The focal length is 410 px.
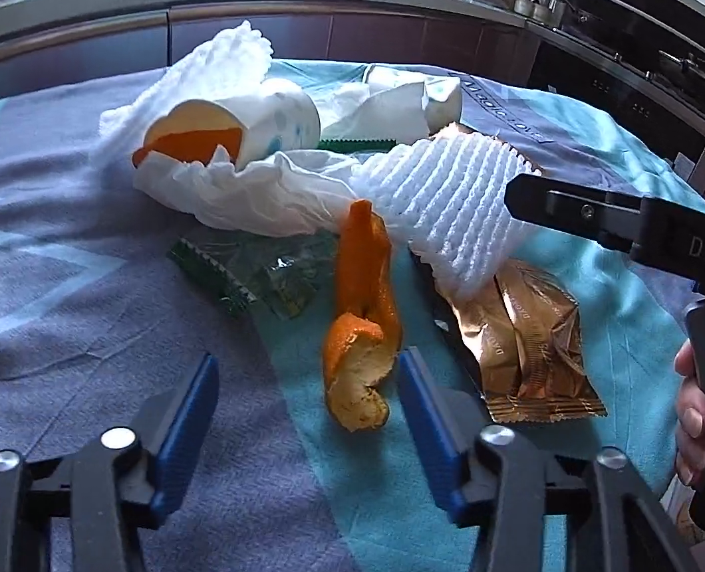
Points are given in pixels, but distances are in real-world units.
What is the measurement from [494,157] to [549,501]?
185 millimetres

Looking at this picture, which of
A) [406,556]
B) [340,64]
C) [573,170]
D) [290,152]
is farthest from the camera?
[340,64]

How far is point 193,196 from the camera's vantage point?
0.480 feet

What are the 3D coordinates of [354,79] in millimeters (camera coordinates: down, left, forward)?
(-208, -6, 377)

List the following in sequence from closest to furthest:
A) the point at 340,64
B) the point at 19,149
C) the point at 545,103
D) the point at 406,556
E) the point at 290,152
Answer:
1. the point at 406,556
2. the point at 290,152
3. the point at 19,149
4. the point at 340,64
5. the point at 545,103

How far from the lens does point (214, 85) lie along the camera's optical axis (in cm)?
16.1

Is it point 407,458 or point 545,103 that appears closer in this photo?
point 407,458

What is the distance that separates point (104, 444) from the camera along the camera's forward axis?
0.224 feet

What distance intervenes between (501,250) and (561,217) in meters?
0.039

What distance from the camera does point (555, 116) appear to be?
1.546 ft

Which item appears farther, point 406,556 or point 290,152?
point 290,152

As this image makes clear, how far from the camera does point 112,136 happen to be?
17.2 cm

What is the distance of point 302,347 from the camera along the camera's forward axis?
0.509ft

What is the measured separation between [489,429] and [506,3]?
6.704 feet

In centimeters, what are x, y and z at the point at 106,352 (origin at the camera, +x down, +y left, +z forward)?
(2.6, 9.0, 13.1)

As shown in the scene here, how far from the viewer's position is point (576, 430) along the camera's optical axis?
0.151 meters

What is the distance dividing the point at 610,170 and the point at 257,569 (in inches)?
18.73

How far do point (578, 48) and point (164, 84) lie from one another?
1.572 meters

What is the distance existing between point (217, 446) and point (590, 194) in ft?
0.511

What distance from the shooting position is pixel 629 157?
41.9 cm

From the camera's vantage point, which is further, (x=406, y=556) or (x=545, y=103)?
(x=545, y=103)

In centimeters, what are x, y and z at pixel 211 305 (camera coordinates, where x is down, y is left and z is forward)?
(0.8, 5.6, 15.8)

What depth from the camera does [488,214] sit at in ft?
0.586
